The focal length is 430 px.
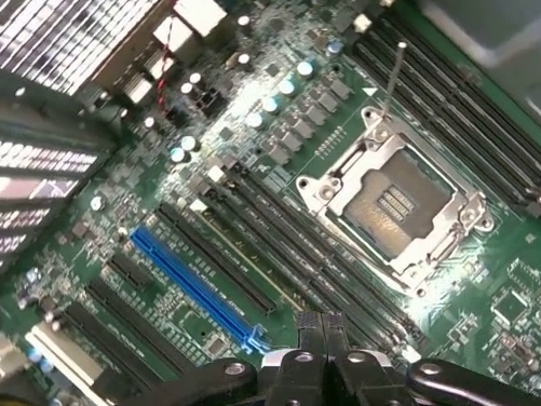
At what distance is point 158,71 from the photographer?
24.0 centimetres

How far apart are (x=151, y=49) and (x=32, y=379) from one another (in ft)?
0.696

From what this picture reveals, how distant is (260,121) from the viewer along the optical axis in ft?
0.803

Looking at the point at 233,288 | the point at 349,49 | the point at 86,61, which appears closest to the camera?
the point at 86,61

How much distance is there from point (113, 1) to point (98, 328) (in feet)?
0.597

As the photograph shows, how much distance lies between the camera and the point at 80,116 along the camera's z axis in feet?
0.791

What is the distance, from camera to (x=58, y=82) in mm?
207

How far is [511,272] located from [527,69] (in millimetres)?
116

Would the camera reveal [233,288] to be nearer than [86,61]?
No

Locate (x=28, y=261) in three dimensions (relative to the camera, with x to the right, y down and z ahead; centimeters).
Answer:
(-14.7, 3.6, 26.8)

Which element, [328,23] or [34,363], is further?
[34,363]

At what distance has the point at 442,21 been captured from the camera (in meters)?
0.239

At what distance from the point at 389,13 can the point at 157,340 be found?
0.237 m

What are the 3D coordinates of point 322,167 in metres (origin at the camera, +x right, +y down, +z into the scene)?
(0.031, -0.021, 0.250)

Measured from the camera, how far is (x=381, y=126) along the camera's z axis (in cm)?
23.9

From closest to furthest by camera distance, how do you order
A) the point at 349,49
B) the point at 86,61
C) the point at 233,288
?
the point at 86,61, the point at 349,49, the point at 233,288

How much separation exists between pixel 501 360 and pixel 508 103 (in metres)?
0.153

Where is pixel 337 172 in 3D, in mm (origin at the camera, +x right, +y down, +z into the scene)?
(39, -18, 247)

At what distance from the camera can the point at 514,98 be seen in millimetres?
238

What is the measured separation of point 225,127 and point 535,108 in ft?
0.590

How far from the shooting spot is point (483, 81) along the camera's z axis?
240 millimetres

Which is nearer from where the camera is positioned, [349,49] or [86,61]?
[86,61]

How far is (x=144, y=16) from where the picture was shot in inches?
8.60
